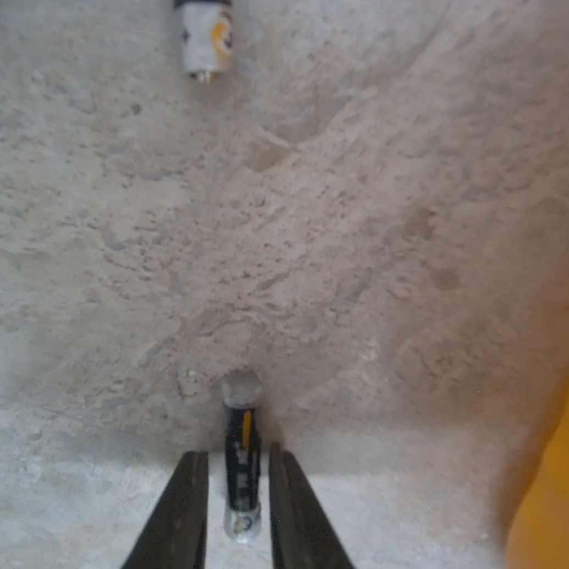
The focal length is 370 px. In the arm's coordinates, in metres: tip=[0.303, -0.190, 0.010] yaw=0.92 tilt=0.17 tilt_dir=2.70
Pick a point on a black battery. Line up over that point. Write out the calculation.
Black battery: pixel (241, 423)
Spot straight below the gripper: (242, 460)
Error right in the picture ≈ 0.001 m
Error up in the picture ≈ 0.016 m
Picture right, in the arm's axes = (cos(yaw), sin(yaw)) = (cos(0.92), sin(0.92)) = (0.606, 0.796)
Picture up, in the arm's axes = (-sin(yaw), cos(yaw)) = (-0.796, 0.606)
Move = error right × picture right + error up × picture up = 0.001 × (0.606, 0.796) + 0.016 × (-0.796, 0.606) = (-0.012, 0.010) m
Goal = tip + move = (0.303, -0.190) + (-0.012, 0.010) = (0.291, -0.180) m
Length of the move = √((-0.012)² + 0.010²) = 0.016 m
Lined up to begin with (within 0.02 m)? 0.016 < 0.02, so yes
